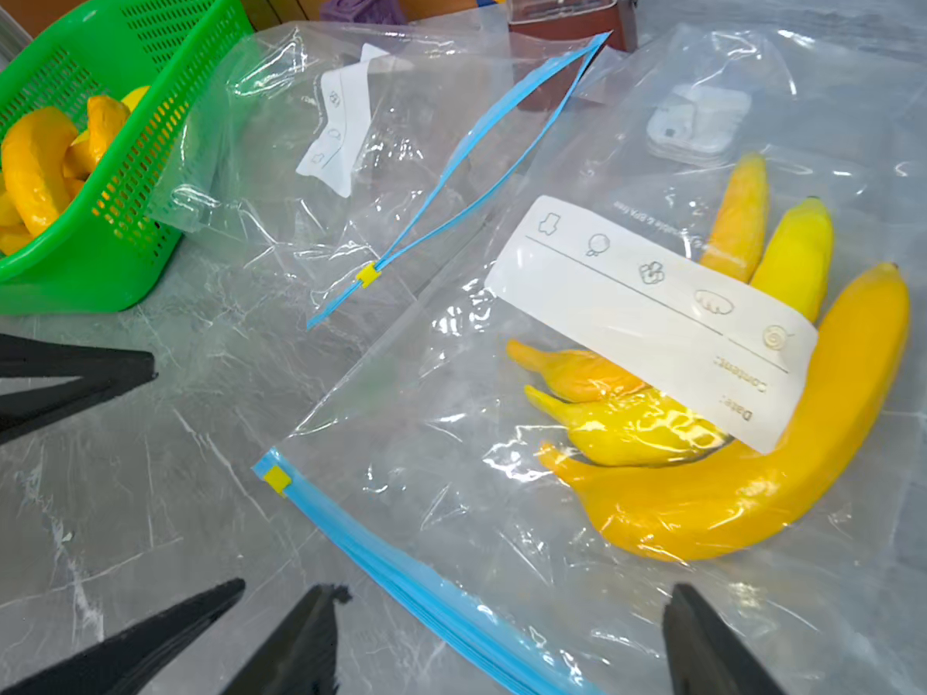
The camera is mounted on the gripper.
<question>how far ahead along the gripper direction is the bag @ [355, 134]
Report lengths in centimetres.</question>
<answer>Approximately 36.1 cm</answer>
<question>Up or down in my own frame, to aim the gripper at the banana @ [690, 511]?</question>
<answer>Down</answer>
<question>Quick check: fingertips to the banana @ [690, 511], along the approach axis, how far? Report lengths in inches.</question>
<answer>Approximately 4.0 in</answer>
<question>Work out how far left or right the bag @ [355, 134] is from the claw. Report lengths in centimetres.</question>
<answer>11.8 cm to the left</answer>
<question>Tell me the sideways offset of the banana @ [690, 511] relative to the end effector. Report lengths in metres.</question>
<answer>0.080 m to the right</answer>
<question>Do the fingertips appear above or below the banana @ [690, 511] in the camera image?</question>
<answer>Below</answer>
